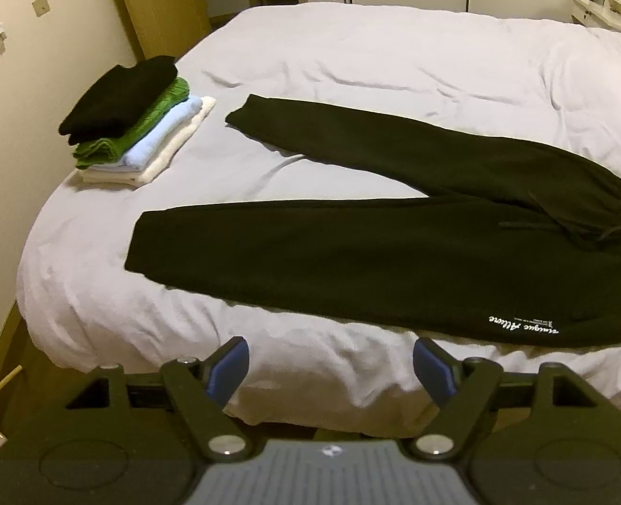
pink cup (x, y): not in the image
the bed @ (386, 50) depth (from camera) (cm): 89.4
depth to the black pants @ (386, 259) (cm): 47.8
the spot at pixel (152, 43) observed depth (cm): 168.5
